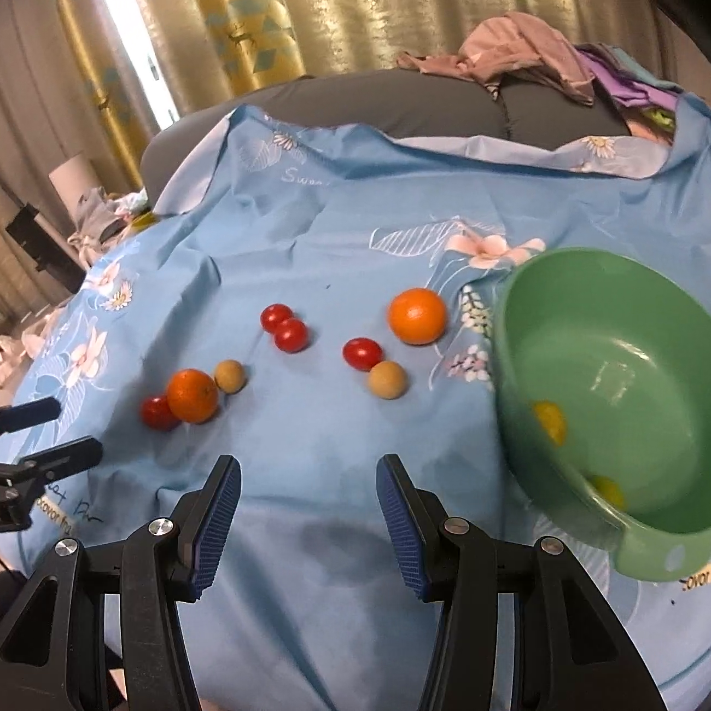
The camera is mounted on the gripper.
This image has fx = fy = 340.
(1) If I tell you to grab whichever is farther right in the image, which do you take, the red tomato seen at [362, 354] or the yellow-green fruit seen at [548, 413]?
Solution: the yellow-green fruit
(2) Reading across the image the way English is read, which one comes earlier, the yellow-green fruit seen at [548, 413] or the red tomato seen at [362, 354]?
Solution: the red tomato
